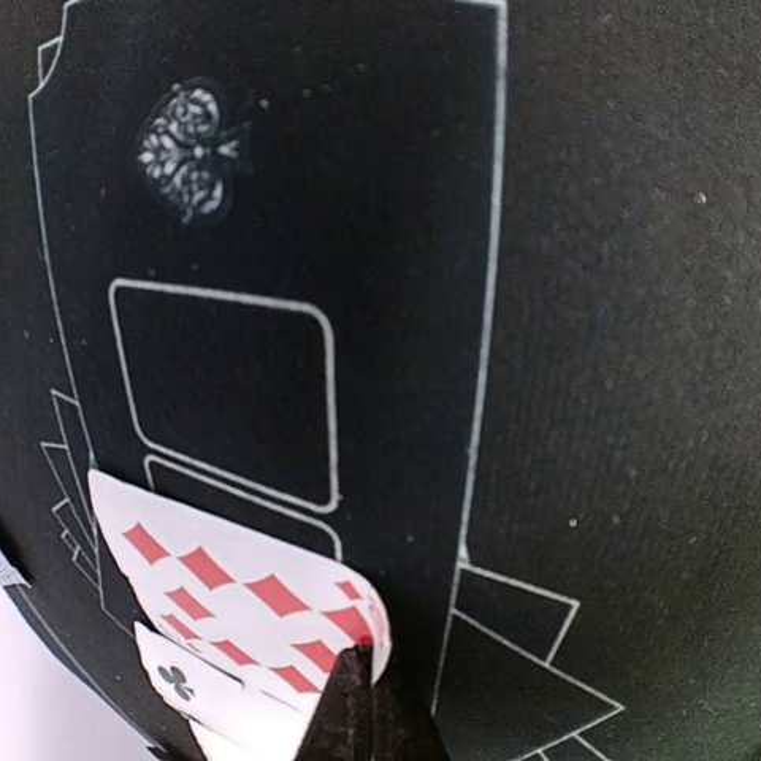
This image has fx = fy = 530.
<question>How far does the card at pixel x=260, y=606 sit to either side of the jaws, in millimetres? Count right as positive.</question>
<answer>-23</answer>
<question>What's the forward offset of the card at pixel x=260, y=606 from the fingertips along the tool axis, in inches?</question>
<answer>0.4</answer>
